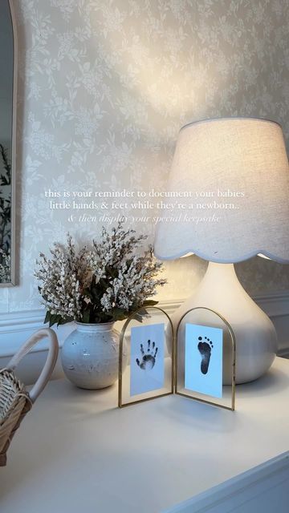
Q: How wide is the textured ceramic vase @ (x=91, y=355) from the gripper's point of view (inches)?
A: Roughly 5.2 in
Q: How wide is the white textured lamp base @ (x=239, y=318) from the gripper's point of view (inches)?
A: Roughly 10.3 in
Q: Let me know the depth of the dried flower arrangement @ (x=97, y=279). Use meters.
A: Roughly 1.344 m
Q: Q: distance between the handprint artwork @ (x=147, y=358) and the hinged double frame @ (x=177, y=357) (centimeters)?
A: Roughly 10.1 cm
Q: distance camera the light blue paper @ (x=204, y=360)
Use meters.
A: Roughly 1.299 m
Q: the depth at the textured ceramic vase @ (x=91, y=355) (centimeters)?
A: Roughly 131.0 cm
